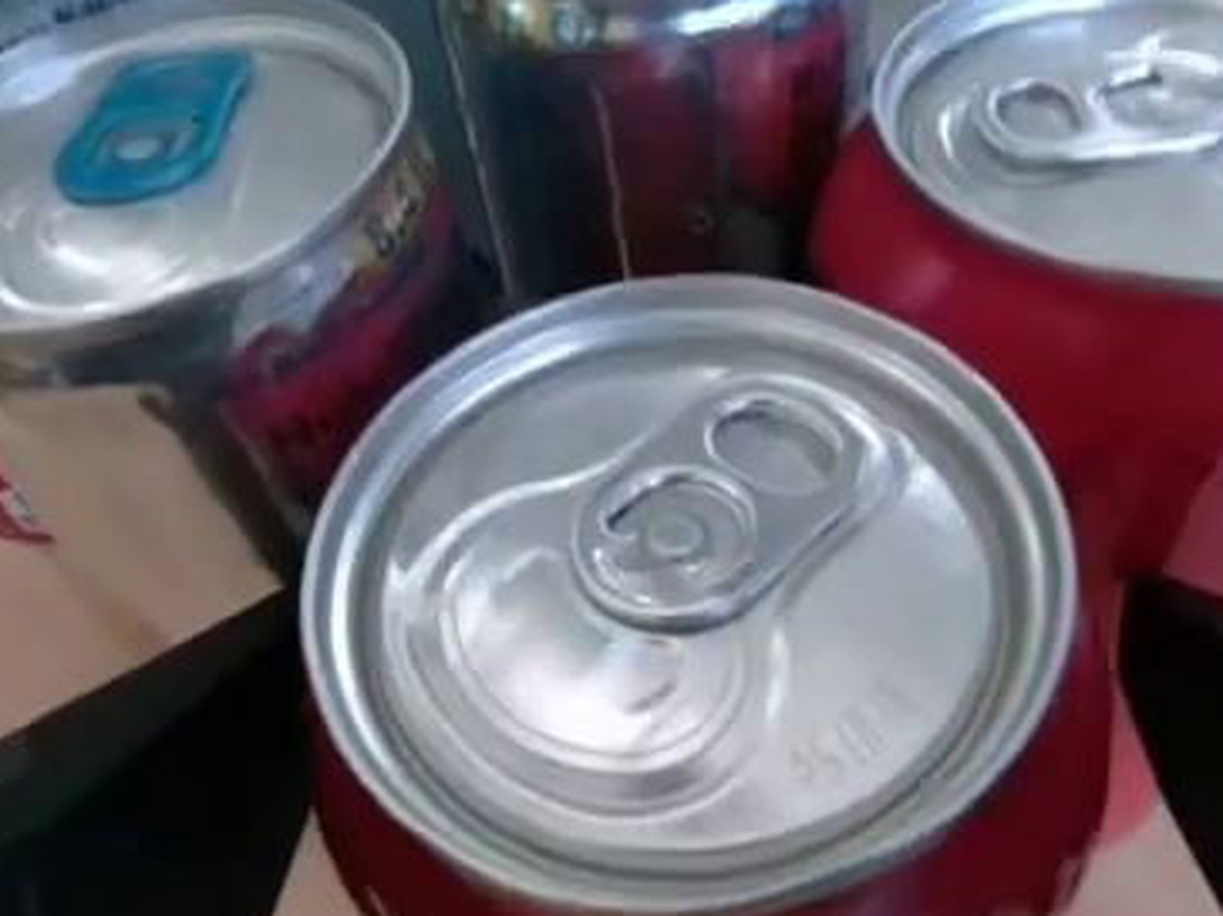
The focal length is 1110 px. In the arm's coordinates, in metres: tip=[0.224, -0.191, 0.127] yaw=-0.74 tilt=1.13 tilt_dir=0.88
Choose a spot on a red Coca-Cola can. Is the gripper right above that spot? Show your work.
Red Coca-Cola can: pixel (1157, 176)
Going straight down, the gripper lands at: (731, 657)
Offset right in the image ≈ 0.039 m
Offset up in the image ≈ 0.021 m
Image right, in the arm's axes = (cos(yaw), sin(yaw)) = (cos(-0.74), sin(-0.74)) = (0.738, -0.674)
Image up, in the arm's axes = (-sin(yaw), cos(yaw)) = (0.674, 0.738)
Move = offset right * image right + offset up * image up = 0.039 * (0.738, -0.674) + 0.021 * (0.674, 0.738) = (0.043, -0.011) m
Target = tip + move = (0.224, -0.191) + (0.043, -0.011) = (0.267, -0.202) m
Distance to move = sqrt(0.043^2 + (-0.011)^2) = 0.044 m
Lined up (within 0.02 m)? 0.044 >= 0.02, so no
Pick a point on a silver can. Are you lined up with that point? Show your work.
Silver can: pixel (156, 260)
Going straight down, the gripper lands at: (731, 657)
Offset right in the image ≈ -0.044 m
Offset up in the image ≈ 0.013 m
Image right, in the arm's axes = (cos(yaw), sin(yaw)) = (cos(-0.74), sin(-0.74)) = (0.738, -0.674)
Image up, in the arm's axes = (-sin(yaw), cos(yaw)) = (0.674, 0.738)
Move = offset right * image right + offset up * image up = -0.044 * (0.738, -0.674) + 0.013 * (0.674, 0.738) = (-0.024, 0.039) m
Target = tip + move = (0.224, -0.191) + (-0.024, 0.039) = (0.200, -0.152) m
Distance to move = sqrt((-0.024)^2 + 0.039^2) = 0.046 m
Lined up (within 0.02 m)? 0.046 >= 0.02, so no
